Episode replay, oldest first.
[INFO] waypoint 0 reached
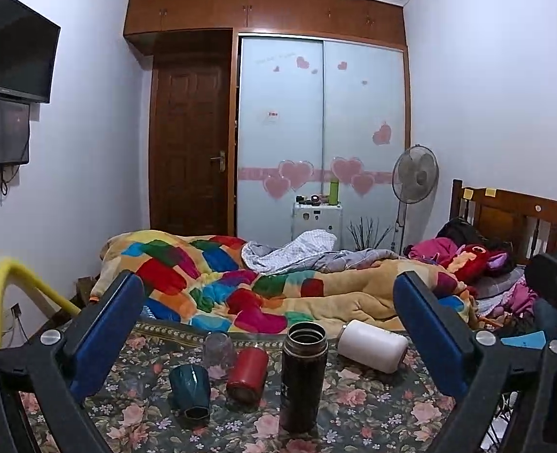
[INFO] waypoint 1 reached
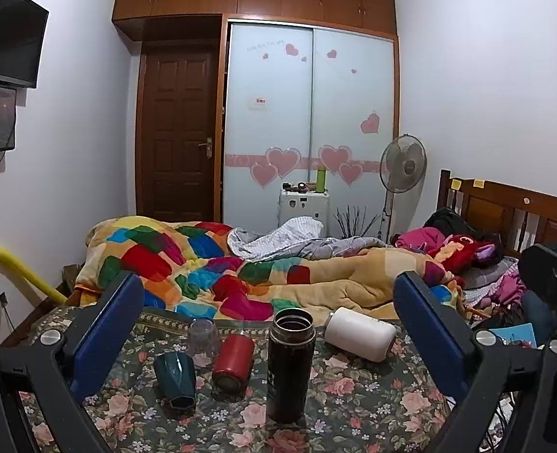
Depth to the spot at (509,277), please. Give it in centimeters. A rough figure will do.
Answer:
The estimated depth of the spot at (509,277) from the camera is 94 cm.
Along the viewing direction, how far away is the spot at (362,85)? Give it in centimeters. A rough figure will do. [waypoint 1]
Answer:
The camera is separated from the spot at (362,85) by 226 cm.
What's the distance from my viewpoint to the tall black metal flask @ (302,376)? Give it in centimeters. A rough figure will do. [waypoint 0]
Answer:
In camera coordinates, the tall black metal flask @ (302,376) has a depth of 37 cm.
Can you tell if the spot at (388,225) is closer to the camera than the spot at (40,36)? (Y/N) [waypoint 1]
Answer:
N
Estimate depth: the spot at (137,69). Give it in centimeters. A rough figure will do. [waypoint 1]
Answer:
Measured from the camera, the spot at (137,69) is 249 cm away.
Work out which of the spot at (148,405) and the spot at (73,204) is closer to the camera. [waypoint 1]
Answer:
Comparing how far the spot at (148,405) and the spot at (73,204) are from the camera, the nearer is the spot at (148,405).
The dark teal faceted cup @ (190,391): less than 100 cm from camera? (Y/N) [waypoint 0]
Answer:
Y
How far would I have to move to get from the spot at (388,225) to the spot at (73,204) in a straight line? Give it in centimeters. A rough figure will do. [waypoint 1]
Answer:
The Euclidean distance from the spot at (388,225) to the spot at (73,204) measures 241 cm.
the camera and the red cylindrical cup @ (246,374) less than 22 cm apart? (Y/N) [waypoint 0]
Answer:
N
